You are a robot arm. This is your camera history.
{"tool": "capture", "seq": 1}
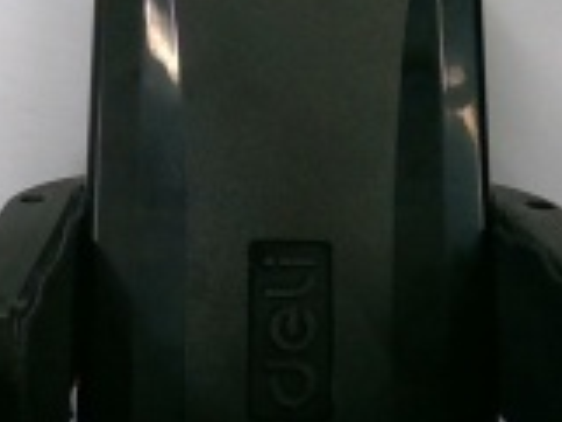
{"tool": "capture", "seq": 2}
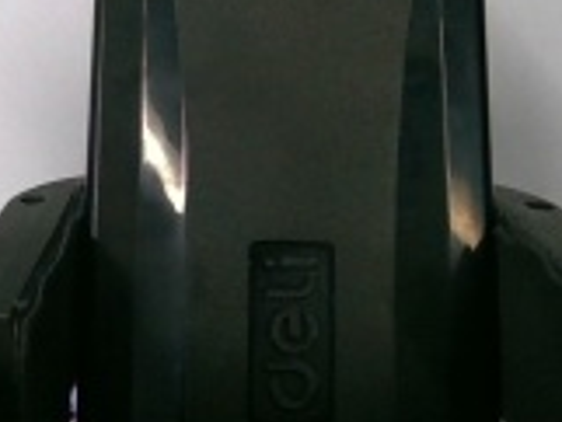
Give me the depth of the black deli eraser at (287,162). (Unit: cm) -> 7.9
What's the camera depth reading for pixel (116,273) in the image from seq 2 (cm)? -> 7.8
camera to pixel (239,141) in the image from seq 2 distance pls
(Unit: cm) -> 7.9
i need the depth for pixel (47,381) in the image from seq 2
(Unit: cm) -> 7.0
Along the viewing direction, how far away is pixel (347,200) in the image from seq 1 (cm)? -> 8.0
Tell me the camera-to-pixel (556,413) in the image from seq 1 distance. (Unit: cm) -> 7.3
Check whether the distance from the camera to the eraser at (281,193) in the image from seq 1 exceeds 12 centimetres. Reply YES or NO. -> NO
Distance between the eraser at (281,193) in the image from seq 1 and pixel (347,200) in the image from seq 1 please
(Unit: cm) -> 0.7
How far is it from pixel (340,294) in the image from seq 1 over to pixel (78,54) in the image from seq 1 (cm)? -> 6.7
